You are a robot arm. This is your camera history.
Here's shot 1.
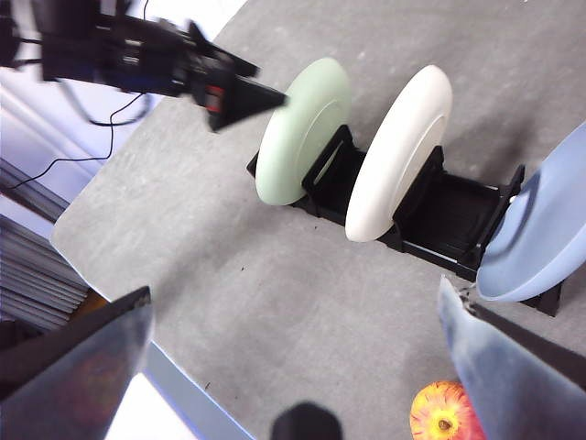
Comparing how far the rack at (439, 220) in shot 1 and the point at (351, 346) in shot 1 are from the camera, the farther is the rack at (439, 220) in shot 1.
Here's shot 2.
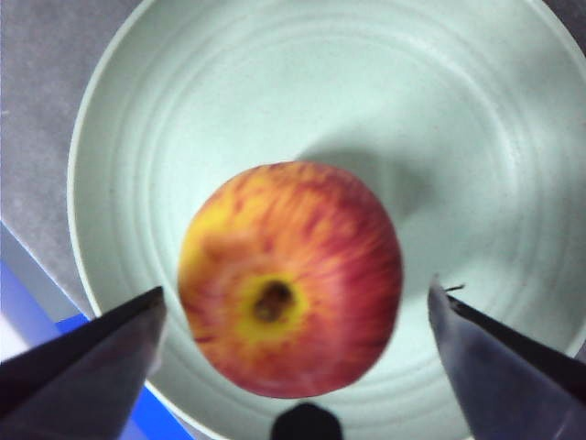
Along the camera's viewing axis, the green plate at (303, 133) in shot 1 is 46.6 cm out.
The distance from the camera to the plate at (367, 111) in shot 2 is 15.7 cm.
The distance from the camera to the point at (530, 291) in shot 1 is 31.3 cm.
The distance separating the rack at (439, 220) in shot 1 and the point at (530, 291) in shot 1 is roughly 19.6 cm.
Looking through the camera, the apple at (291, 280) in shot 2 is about 11.0 cm away.
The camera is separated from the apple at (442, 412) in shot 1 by 5.4 cm.
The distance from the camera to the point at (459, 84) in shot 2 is 14.9 cm.
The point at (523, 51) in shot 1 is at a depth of 59.0 cm.
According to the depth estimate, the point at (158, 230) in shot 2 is 17.8 cm from the camera.
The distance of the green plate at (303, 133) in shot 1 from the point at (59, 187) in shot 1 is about 128.1 cm.
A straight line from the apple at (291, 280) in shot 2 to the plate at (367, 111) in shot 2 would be 8.0 cm long.
